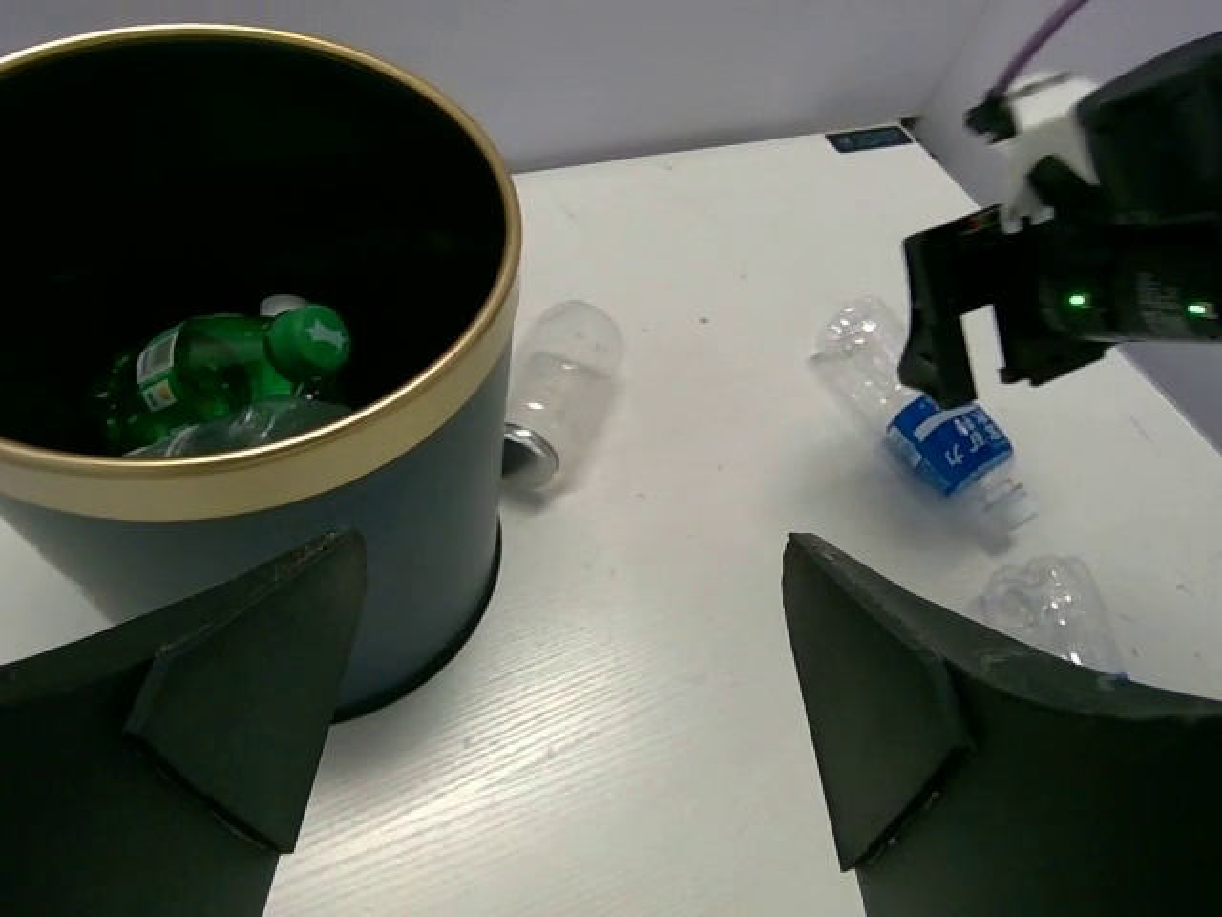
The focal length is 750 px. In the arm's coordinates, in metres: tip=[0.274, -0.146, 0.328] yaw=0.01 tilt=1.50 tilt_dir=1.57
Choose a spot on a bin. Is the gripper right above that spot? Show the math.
Bin: pixel (201, 170)
Going straight down, the gripper lands at: (478, 825)
Gap right in the image ≈ -0.165 m
Gap up in the image ≈ 0.242 m
Image right, in the arm's axes = (cos(yaw), sin(yaw)) = (cos(0.01), sin(0.01)) = (1.000, 0.010)
Image up, in the arm's axes = (-sin(yaw), cos(yaw)) = (-0.010, 1.000)
Move = gap right × image right + gap up × image up = -0.165 × (1.000, 0.010) + 0.242 × (-0.010, 1.000) = (-0.167, 0.240) m
Target = tip + move = (0.274, -0.146) + (-0.167, 0.240) = (0.107, 0.094) m
Length of the move = √((-0.167)² + 0.240²) = 0.292 m
Lined up (within 0.02 m)? 0.292 ≥ 0.02, so no
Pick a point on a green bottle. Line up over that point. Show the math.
Green bottle: pixel (214, 363)
Going straight down, the gripper lands at: (478, 825)
Gap right in the image ≈ -0.141 m
Gap up in the image ≈ 0.154 m
Image right, in the arm's axes = (cos(yaw), sin(yaw)) = (cos(0.01), sin(0.01)) = (1.000, 0.010)
Image up, in the arm's axes = (-sin(yaw), cos(yaw)) = (-0.010, 1.000)
Move = gap right × image right + gap up × image up = -0.141 × (1.000, 0.010) + 0.154 × (-0.010, 1.000) = (-0.143, 0.153) m
Target = tip + move = (0.274, -0.146) + (-0.143, 0.153) = (0.131, 0.007) m
Length of the move = √((-0.143)² + 0.153²) = 0.209 m
Lined up before the move (within 0.02 m)? 0.209 ≥ 0.02, so no
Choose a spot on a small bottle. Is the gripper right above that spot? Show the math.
Small bottle: pixel (569, 354)
Going straight down, the gripper lands at: (478, 825)
Gap right in the image ≈ 0.032 m
Gap up in the image ≈ 0.286 m
Image right, in the arm's axes = (cos(yaw), sin(yaw)) = (cos(0.01), sin(0.01)) = (1.000, 0.010)
Image up, in the arm's axes = (-sin(yaw), cos(yaw)) = (-0.010, 1.000)
Move = gap right × image right + gap up × image up = 0.032 × (1.000, 0.010) + 0.286 × (-0.010, 1.000) = (0.029, 0.286) m
Target = tip + move = (0.274, -0.146) + (0.029, 0.286) = (0.303, 0.140) m
Length of the move = √(0.029² + 0.286²) = 0.287 m
Lined up (within 0.02 m)? 0.287 ≥ 0.02, so no
